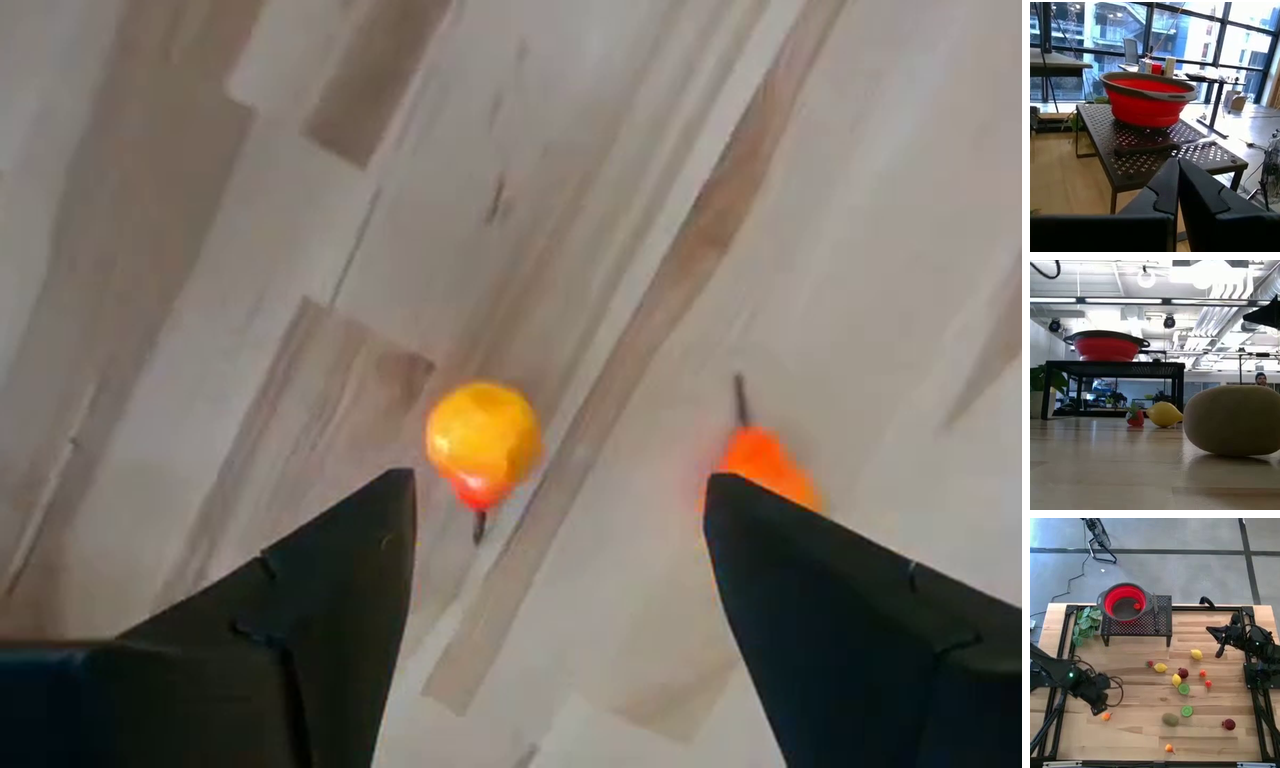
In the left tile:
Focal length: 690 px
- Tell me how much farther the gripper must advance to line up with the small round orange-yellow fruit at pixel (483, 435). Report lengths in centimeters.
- 6.9 cm more.
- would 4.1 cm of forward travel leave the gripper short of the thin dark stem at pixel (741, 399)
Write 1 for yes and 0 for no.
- 1
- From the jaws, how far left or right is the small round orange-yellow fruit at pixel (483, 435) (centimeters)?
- About 1.3 cm left.
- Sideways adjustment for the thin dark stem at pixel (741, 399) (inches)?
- About 2.5 in right, I think.
